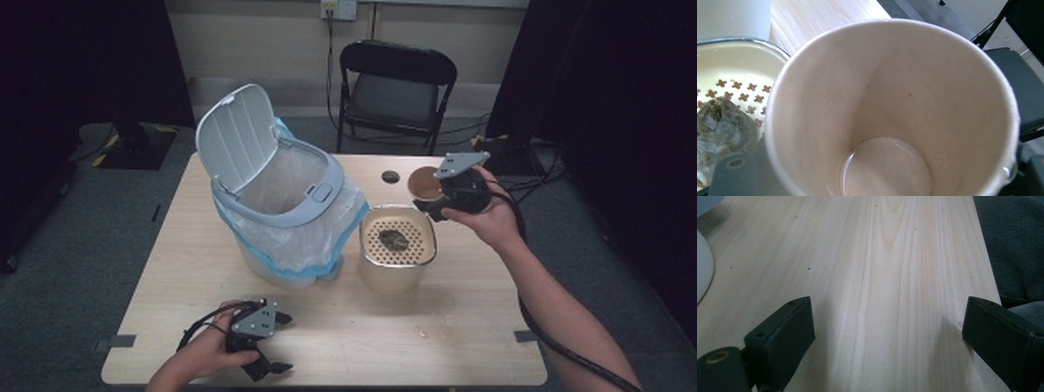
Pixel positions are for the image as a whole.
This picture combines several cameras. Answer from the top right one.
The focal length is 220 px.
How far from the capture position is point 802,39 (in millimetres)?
351

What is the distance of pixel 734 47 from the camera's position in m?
0.158

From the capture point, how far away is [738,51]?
0.160 meters

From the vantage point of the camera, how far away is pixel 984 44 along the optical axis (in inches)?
37.77

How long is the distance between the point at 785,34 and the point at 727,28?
0.469ft

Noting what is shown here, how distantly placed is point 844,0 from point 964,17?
1292mm

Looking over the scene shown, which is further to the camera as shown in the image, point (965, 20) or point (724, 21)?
point (965, 20)

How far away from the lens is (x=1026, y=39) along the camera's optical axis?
75.6 centimetres

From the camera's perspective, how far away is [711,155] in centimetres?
12.3

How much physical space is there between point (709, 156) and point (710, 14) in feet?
0.444

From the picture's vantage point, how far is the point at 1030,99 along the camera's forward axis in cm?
88.8

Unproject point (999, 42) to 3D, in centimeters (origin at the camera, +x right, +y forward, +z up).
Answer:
(77.2, 133.3, 33.3)

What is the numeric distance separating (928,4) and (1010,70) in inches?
47.77

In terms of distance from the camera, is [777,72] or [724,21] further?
[724,21]

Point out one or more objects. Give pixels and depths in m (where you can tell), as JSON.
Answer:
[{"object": "paper cup", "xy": [897, 120]}, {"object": "tea bag", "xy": [711, 135], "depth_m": 0.131}]

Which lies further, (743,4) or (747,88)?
(743,4)

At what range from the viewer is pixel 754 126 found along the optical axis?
151 mm

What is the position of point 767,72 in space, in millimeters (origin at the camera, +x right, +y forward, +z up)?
(-85, 174, 21)
